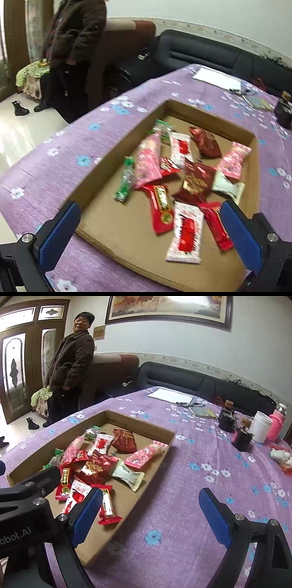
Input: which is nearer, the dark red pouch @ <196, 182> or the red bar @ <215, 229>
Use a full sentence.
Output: Measured from the camera, the closer of the dark red pouch @ <196, 182> and the red bar @ <215, 229> is the red bar.
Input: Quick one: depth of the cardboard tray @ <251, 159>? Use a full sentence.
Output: In this image, the depth of the cardboard tray @ <251, 159> is roughly 25.6 centimeters.
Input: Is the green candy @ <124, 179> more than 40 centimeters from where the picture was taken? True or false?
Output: false
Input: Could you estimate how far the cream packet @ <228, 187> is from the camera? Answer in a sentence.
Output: The camera's distance to the cream packet @ <228, 187> comes out to 21.1 centimeters.
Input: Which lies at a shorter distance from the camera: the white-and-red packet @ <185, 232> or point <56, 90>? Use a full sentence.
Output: In the comparison between the white-and-red packet @ <185, 232> and point <56, 90>, the closer to the camera is the white-and-red packet @ <185, 232>.
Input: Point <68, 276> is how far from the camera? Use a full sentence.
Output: Relative to the camera, point <68, 276> sits at a depth of 12.3 centimeters.
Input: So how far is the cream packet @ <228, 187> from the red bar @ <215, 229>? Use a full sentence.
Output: The red bar @ <215, 229> lies at a distance from the cream packet @ <228, 187> of about 6.7 centimeters.
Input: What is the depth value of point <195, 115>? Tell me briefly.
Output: The camera is separated from point <195, 115> by 33.2 centimeters.
